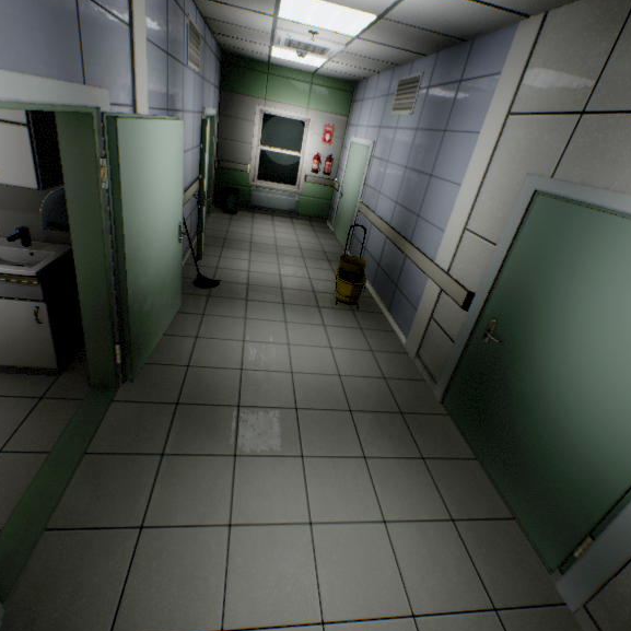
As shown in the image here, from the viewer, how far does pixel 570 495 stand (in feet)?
7.13

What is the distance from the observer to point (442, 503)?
257cm

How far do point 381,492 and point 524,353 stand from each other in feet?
4.75

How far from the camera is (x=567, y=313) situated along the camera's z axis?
7.48ft

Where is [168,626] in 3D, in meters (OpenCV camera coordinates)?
(-0.70, 1.48, 1.71)

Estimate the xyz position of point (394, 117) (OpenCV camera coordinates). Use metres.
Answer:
(1.24, -3.13, 5.43)

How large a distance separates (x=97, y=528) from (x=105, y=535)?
0.06 meters

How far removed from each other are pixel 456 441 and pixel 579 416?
45.8 inches

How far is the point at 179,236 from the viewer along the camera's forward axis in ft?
12.1

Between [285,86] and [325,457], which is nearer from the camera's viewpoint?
[325,457]

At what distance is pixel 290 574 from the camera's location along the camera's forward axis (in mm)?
1995

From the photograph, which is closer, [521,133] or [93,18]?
[93,18]

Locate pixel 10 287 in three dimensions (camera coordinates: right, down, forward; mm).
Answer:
(-2174, -205, 2455)

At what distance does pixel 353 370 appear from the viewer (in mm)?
3782

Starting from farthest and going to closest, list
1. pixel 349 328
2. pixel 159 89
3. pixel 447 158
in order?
pixel 349 328 > pixel 447 158 > pixel 159 89

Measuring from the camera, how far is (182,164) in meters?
3.42

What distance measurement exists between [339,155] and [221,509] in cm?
834

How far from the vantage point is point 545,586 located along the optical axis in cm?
221

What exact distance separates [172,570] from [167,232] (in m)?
2.65

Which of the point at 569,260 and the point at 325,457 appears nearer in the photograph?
the point at 569,260

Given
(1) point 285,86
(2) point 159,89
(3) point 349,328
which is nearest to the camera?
(2) point 159,89

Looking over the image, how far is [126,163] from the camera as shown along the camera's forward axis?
7.35ft

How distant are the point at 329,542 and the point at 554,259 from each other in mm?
2355
